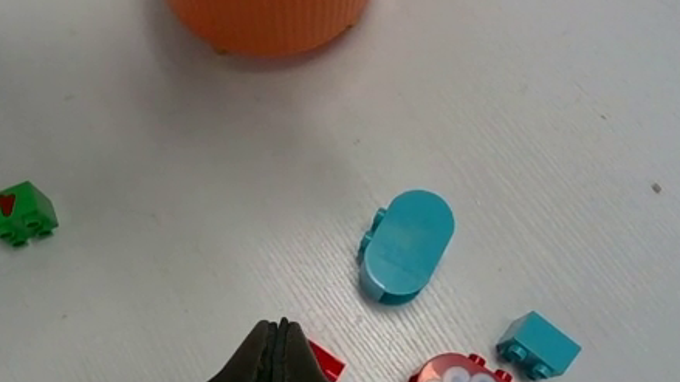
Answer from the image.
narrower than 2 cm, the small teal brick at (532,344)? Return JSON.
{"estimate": false}
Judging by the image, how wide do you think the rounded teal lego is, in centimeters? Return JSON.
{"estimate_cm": 4.0}
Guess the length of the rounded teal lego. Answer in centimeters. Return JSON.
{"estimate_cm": 6.7}
